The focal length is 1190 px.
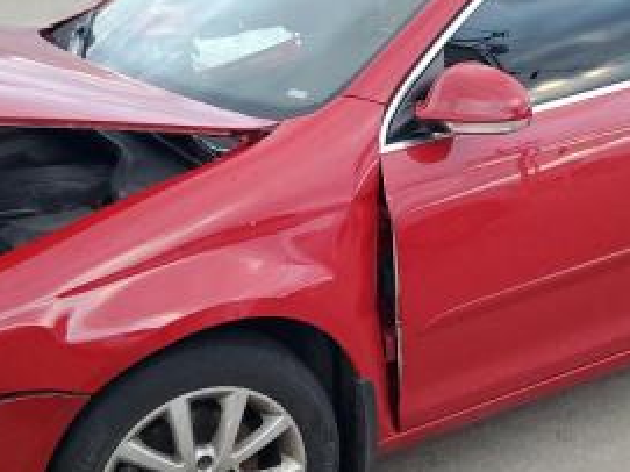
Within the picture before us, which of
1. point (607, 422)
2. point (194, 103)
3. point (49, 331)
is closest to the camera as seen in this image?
point (49, 331)

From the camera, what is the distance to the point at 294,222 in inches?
105

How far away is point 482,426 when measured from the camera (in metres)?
3.62

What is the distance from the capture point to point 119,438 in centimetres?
254

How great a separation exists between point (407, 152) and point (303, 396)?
62 centimetres

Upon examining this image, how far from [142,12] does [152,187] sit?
1226 millimetres

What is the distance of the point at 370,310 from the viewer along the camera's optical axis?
111 inches

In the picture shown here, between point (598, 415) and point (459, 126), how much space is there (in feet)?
4.50

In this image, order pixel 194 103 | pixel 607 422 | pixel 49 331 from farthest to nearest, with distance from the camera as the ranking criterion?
1. pixel 607 422
2. pixel 194 103
3. pixel 49 331

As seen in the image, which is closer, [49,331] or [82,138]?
[49,331]

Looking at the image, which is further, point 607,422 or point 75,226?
point 607,422

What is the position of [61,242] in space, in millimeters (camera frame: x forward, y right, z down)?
(2524, -529, 15)

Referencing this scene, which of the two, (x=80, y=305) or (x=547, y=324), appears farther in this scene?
(x=547, y=324)

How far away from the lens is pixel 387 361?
2.88 metres

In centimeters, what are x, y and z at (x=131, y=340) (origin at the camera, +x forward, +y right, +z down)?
(248, -38, 22)

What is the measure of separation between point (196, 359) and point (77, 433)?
0.95 feet

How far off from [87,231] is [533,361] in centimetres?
127

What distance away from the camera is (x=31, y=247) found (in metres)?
2.52

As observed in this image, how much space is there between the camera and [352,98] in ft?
9.30

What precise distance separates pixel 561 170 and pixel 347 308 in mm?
683

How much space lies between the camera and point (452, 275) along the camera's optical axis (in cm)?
288

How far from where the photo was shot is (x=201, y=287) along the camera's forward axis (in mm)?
2549

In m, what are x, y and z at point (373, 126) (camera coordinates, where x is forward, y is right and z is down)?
(2.79, 0.14, -0.26)
